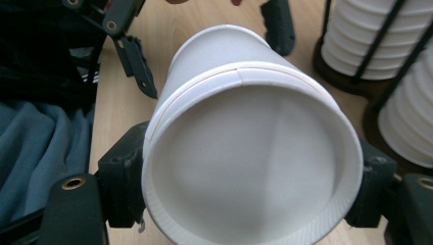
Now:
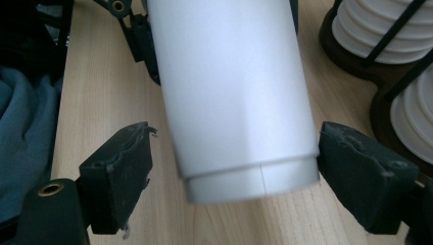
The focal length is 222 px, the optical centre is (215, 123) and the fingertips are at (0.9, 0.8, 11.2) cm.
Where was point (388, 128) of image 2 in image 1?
[378, 135]
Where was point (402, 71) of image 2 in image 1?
[387, 85]
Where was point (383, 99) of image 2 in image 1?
[372, 110]
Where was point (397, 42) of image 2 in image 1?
[377, 60]
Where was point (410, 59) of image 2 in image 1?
[390, 75]
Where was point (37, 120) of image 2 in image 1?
[74, 147]
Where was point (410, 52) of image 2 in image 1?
[390, 68]
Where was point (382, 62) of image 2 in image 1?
[367, 79]
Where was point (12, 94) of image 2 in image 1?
[55, 126]
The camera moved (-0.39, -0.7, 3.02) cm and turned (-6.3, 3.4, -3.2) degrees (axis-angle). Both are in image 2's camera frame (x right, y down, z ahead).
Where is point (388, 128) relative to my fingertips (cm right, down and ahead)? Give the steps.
Same point in image 1: (378, 135)
Lens distortion: small
Corrected for the turn = (378, 135) rotated by (6.3, -3.4, 3.2) degrees = (358, 119)
Parallax in x = 358 - 388 = -30 px
Pixels from centre = 358 - 215 = 143 px
Depth = (focal length * move right - pixels from centre * move ahead) / parallax = (222 * (-0.39) - 143 * 3.02) / (-30) = (-86.58 - 431.86) / (-30) = -518.44 / (-30) = 17.3 cm
Right of the camera = (x - centre x) * depth / focal length = (388 - 215) * 17.3 / 222 = 13.5 cm
Down from the camera = (y - centre y) * depth / focal length = (128 - 123) * 17.3 / 222 = 0.4 cm
From the fingertips = (right, down, depth) - fingertips = (13.5, 0.4, 17.3) - (0.9, 0.8, 11.2) = (12.6, -0.4, 6.1) cm
Would the fingertips close on that exact spot? no
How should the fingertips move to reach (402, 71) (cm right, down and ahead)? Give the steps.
Same point in image 1: (387, 85)
Lens distortion: small
Corrected for the turn = (387, 85) rotated by (6.3, -3.4, 3.2) degrees = (373, 71)
Parallax in x = 373 - 402 = -29 px
Pixels from centre = 373 - 215 = 158 px
Depth = (focal length * move right - pixels from centre * move ahead) / parallax = (222 * (-0.39) - 158 * 3.02) / (-29) = (-86.58 - 477.16) / (-29) = -563.74 / (-29) = 19.4 cm
Right of the camera ~ 16.5 cm
Down from the camera ~ -4.5 cm
From the fingertips = (right, down, depth) - fingertips = (16.5, -4.5, 19.4) - (0.9, 0.8, 11.2) = (15.6, -5.3, 8.2) cm
Would the fingertips close on that exact spot? no
